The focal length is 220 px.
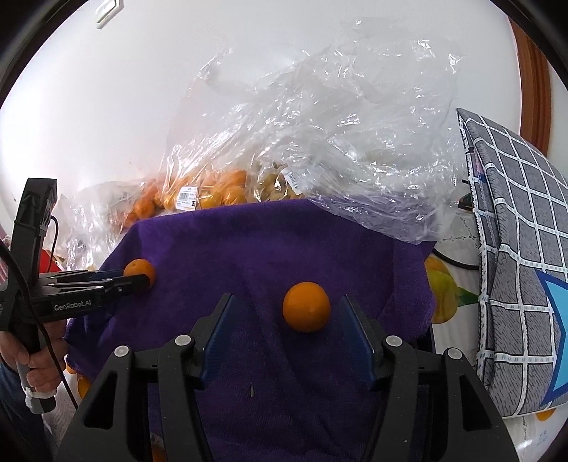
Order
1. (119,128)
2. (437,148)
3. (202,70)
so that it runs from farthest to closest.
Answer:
(119,128), (202,70), (437,148)

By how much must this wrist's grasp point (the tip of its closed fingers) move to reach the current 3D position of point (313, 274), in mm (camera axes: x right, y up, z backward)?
(19, 10, -46)

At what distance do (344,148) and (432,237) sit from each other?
12.4 centimetres

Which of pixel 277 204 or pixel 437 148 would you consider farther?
pixel 277 204

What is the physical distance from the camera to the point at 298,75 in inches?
9.49

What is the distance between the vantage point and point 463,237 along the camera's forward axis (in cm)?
16.6

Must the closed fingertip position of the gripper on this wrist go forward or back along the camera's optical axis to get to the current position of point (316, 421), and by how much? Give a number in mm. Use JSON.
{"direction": "back", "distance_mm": 37}

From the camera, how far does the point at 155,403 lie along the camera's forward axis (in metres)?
0.109

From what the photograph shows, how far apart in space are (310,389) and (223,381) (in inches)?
2.39

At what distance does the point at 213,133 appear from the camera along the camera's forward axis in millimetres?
294

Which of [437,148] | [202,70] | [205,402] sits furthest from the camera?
[202,70]

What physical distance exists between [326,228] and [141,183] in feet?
1.210

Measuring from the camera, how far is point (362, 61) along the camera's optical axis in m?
0.130

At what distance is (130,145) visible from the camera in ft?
1.206

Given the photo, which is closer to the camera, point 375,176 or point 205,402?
point 205,402

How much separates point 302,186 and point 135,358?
201 millimetres

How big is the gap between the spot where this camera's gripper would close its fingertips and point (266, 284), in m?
0.049

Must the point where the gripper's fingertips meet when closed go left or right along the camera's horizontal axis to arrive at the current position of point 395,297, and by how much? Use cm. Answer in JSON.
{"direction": "right", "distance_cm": 6.7}

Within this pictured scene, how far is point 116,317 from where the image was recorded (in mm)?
180

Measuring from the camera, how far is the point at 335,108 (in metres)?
0.189

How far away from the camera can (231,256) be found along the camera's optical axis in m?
0.212

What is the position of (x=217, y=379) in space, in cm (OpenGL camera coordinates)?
(-5.0, -9.6, -12.5)

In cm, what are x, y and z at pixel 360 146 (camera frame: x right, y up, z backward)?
(7.0, 9.3, -19.1)

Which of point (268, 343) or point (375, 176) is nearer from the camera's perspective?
point (268, 343)

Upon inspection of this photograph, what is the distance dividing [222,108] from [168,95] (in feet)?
0.486

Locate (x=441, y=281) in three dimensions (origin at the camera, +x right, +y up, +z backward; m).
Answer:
(0.127, -0.033, -0.146)

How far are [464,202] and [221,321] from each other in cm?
26.6
